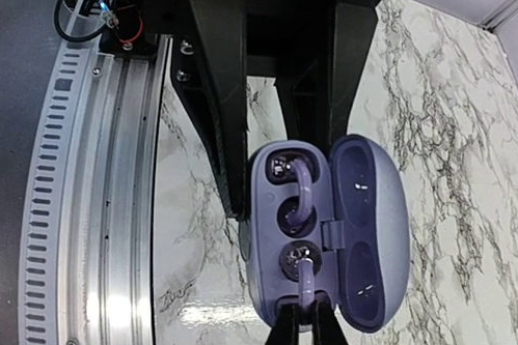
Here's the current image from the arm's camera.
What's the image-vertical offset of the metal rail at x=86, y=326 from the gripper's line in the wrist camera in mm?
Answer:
165 mm down
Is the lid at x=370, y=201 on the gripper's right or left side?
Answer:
right
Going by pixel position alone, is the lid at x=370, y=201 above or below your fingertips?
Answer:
above
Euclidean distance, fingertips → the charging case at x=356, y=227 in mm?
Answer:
32 mm
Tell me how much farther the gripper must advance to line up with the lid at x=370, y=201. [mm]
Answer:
22 mm
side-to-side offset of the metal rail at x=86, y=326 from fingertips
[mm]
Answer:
188 mm to the left
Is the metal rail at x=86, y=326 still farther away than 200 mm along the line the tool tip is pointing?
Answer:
no
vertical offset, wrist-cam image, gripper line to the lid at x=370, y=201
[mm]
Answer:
26 mm up
